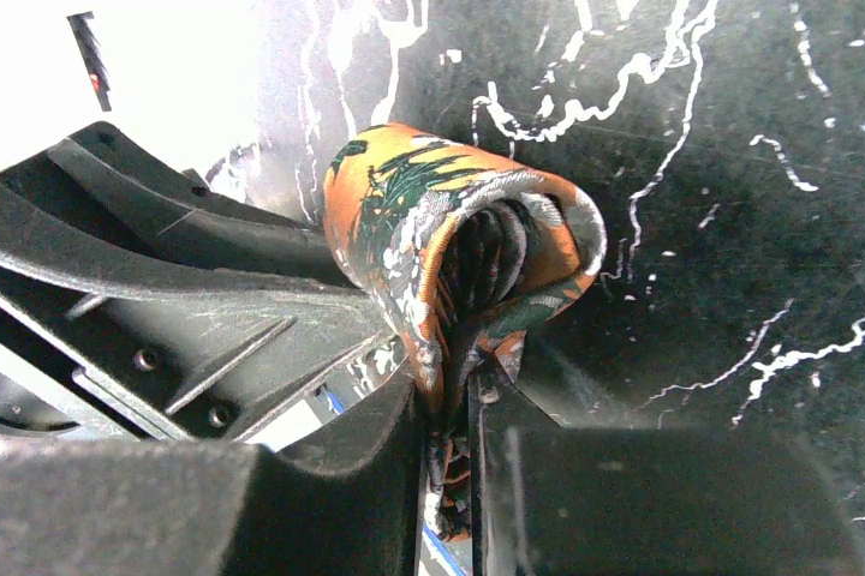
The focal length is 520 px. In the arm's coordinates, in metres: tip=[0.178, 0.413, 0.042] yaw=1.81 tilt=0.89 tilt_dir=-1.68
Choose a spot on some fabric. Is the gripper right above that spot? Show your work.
Fabric: pixel (482, 291)
Going straight down, the gripper lands at: (512, 319)
Offset right in the picture ≈ 0.013 m (measured parallel to the ground, though from here the point appears left of the landing spot)
Offset up in the picture ≈ 0.029 m
Picture right, in the arm's axes = (cos(yaw), sin(yaw)) = (cos(1.81), sin(1.81)) = (-0.237, 0.972)
Picture up, in the arm's axes = (-sin(yaw), cos(yaw)) = (-0.972, -0.237)
Move = offset right × picture right + offset up × picture up = 0.013 × (-0.237, 0.972) + 0.029 × (-0.972, -0.237) = (-0.031, 0.006) m
New position = tip + move = (0.178, 0.413) + (-0.031, 0.006) = (0.147, 0.419) m
Distance to move = √((-0.031)² + 0.006²) = 0.032 m
Lined up (within 0.02 m)? 0.032 ≥ 0.02, so no
